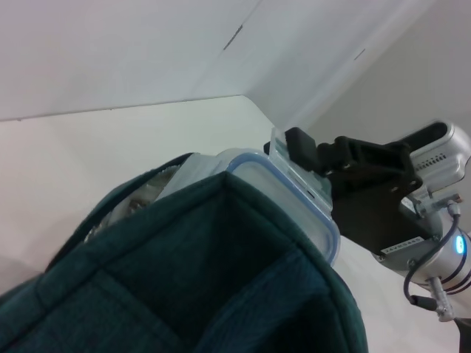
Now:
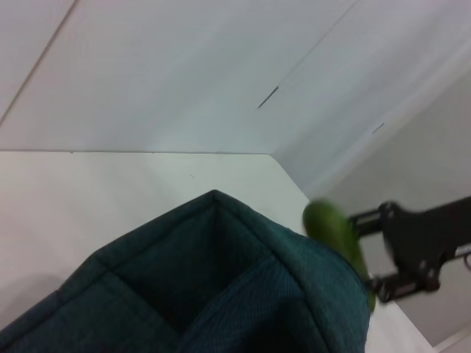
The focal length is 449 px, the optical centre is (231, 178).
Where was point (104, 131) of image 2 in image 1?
[52, 93]
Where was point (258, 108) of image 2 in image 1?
[222, 50]
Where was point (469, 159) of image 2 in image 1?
[451, 80]
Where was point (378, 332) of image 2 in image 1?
[354, 266]
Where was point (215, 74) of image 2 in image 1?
[167, 22]
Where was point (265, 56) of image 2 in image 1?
out of view
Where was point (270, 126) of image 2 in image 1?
[239, 67]
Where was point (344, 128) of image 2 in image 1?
[320, 59]
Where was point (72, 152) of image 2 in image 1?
[20, 119]
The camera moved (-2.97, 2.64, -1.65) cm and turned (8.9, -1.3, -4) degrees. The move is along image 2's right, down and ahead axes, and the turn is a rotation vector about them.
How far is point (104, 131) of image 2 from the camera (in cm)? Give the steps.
In image 1: (52, 93)
Lens distortion: small
With the camera's turn undone = (52, 93) rotated by (-8.9, 1.3, 4) degrees = (71, 153)
Parallax in x = 71 - 104 = -33 px
Pixels from centre = 71 - 231 = -160 px
Depth = (focal length * move right - pixels from centre * move ahead) / parallax = (449 * (-2.97) - (-160) * (-1.65)) / (-33) = (-1333.53 - 264) / (-33) = -1597.53 / (-33) = 48.4 cm
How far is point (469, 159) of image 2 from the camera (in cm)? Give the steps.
In image 1: (451, 80)
Lens distortion: small
With the camera's turn undone = (451, 80) rotated by (-8.9, 1.3, 4) degrees = (463, 166)
Parallax in y = 166 - 159 = 7 px, too small to triangulate
Depth by eye: about 145.6 cm
